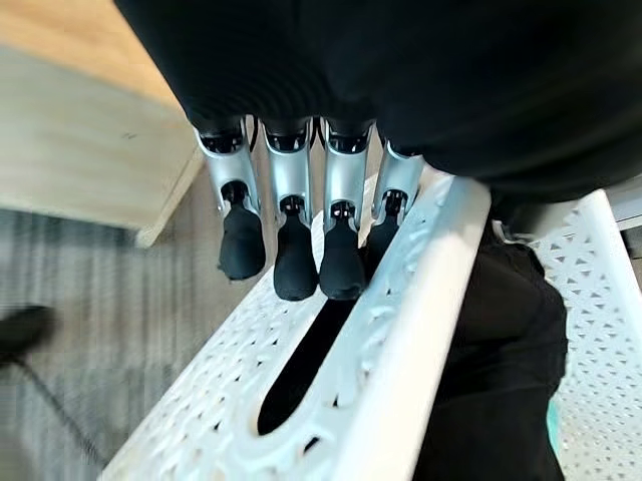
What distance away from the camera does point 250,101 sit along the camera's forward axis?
65 mm

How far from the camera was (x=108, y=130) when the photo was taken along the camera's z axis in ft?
1.120

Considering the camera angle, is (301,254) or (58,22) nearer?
(301,254)

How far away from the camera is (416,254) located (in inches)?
3.43

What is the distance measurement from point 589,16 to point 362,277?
80 millimetres

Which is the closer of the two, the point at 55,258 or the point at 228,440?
the point at 228,440

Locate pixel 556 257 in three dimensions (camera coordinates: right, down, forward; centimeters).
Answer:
(13.5, -0.1, 18.7)

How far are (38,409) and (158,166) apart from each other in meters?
0.404

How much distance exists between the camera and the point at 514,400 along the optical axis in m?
0.125

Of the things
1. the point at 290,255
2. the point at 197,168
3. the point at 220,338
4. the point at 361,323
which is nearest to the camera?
the point at 361,323

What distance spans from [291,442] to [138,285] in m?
0.609

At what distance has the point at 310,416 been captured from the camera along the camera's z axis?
0.076m

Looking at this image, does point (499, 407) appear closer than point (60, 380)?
Yes

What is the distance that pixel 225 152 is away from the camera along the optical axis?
0.105 meters

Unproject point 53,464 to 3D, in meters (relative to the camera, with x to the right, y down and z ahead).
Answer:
(-0.403, 0.303, 0.456)

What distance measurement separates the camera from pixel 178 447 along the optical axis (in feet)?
0.404

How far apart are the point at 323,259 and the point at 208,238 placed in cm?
63.3

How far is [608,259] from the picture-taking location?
169 millimetres

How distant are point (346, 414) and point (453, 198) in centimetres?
6.6

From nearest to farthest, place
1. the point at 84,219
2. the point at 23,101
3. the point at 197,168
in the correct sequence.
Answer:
the point at 23,101 < the point at 197,168 < the point at 84,219

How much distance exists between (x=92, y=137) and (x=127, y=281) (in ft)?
0.991

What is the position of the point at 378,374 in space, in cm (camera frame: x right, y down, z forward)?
(1.0, 2.3, 6.4)

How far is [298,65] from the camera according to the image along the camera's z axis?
0.052 metres
